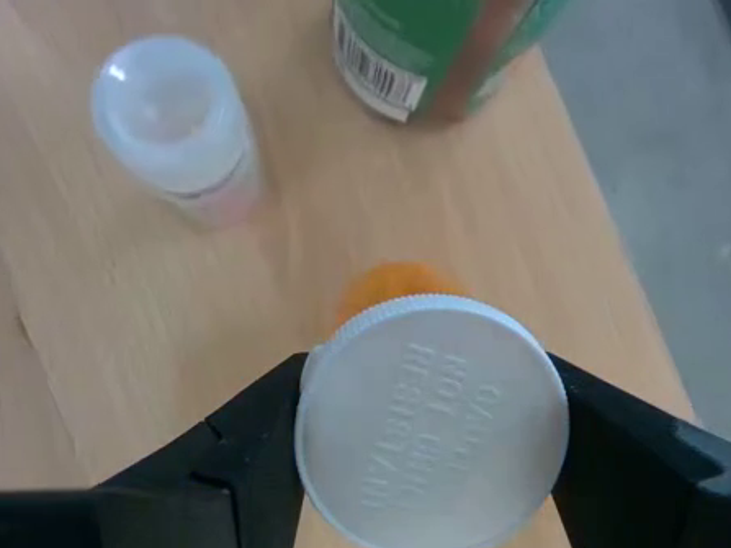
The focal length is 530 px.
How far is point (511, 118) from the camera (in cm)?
18.7
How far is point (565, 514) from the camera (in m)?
0.10
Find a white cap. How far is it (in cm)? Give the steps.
Pixel: (167, 112)
Opposite edges: (122, 163), (221, 63)
Size in pixels = √((221 - 122)² + (163 - 63)²) = 141 px
Actual size ≈ 3.2 cm
Depth = focal length · actual size / size in pixels = 530 · 3.2 / 141 = 12.0 cm
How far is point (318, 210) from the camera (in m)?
0.18
